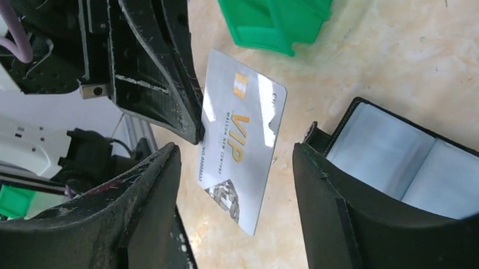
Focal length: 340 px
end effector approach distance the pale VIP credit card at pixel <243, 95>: 2.2 centimetres
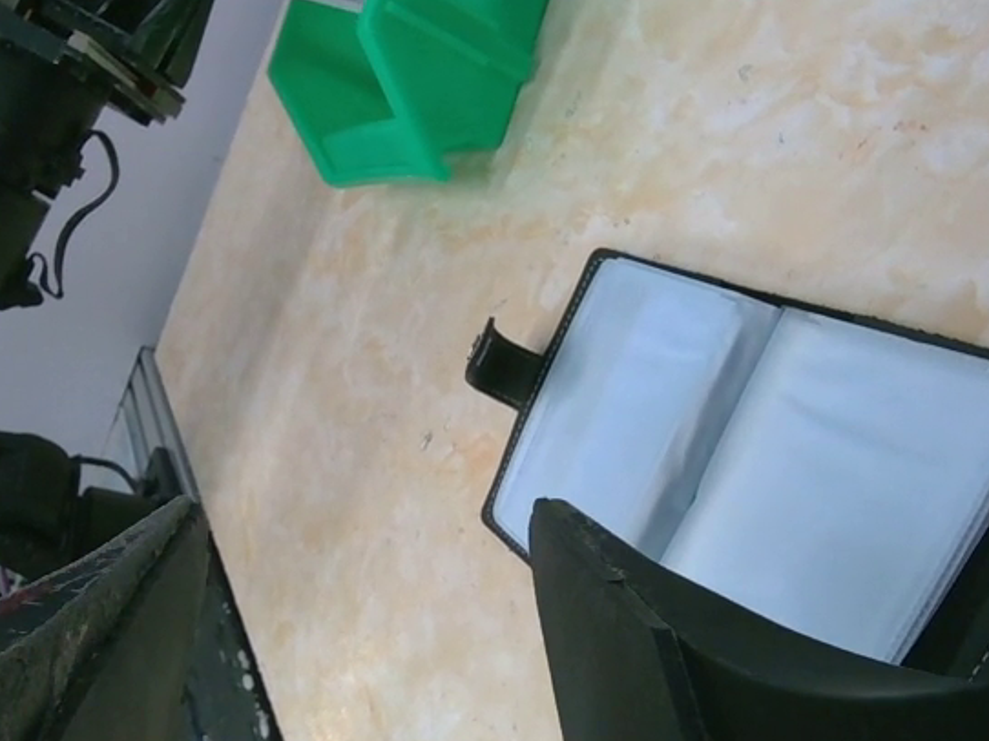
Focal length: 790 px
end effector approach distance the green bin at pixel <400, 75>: 21.2 centimetres
